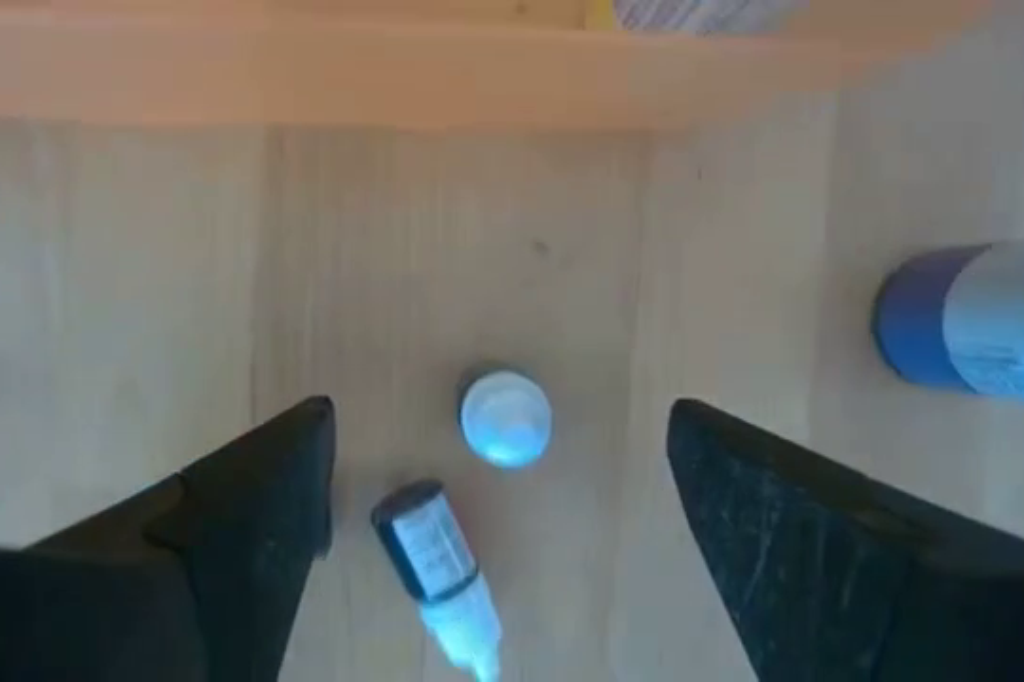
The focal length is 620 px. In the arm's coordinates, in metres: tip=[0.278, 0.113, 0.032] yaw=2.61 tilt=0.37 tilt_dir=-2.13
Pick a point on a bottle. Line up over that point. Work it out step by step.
Bottle: pixel (414, 520)
Going straight down, the gripper lands at: (491, 424)
Gap right in the picture ≈ -0.017 m
Gap up in the picture ≈ -0.020 m
Picture right, in the arm's axes = (cos(yaw), sin(yaw)) = (cos(2.61), sin(2.61)) = (-0.862, 0.507)
Picture up, in the arm's axes = (-sin(yaw), cos(yaw)) = (-0.507, -0.862)
Move = gap right × picture right + gap up × picture up = -0.017 × (-0.862, 0.507) + (-0.020) × (-0.507, -0.862) = (0.025, 0.009) m
Goal = tip + move = (0.278, 0.113) + (0.025, 0.009) = (0.303, 0.122) m
Length of the move = √(0.025² + 0.009²) = 0.027 m
Lined up before moving (within 0.02 m)? 0.027 ≥ 0.02, so no
